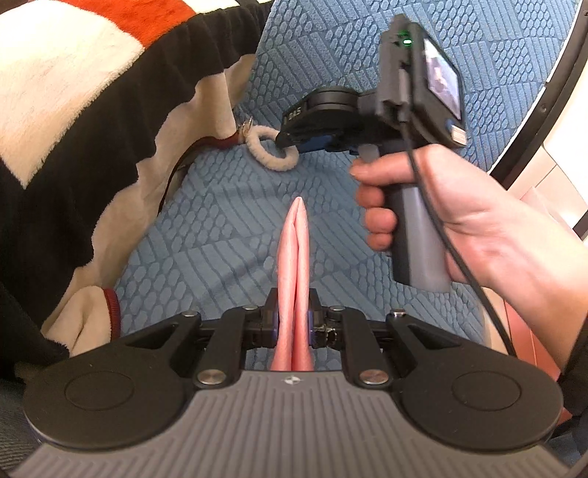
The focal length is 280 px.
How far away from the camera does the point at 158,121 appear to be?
203mm

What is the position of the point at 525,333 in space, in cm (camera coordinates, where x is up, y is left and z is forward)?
(-12.4, -29.0, 26.4)

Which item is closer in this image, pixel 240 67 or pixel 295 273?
pixel 295 273

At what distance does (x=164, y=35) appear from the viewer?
16.6 cm

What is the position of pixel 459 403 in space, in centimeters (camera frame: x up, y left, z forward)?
(-3.6, -3.5, 4.7)

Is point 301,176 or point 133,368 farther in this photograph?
point 301,176

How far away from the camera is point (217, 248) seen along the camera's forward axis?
0.228m

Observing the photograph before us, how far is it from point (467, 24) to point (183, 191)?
36.2cm

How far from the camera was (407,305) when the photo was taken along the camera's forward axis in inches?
10.03

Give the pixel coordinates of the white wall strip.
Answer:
(559, 121)

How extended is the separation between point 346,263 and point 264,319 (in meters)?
0.169

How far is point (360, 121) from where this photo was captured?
0.183 m

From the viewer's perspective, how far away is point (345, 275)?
25.4 centimetres

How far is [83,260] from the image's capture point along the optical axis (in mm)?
155

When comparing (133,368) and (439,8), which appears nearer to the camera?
(133,368)

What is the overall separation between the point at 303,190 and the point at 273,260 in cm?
9.7

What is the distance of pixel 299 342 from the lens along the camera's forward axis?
0.112m

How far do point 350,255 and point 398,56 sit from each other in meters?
0.180
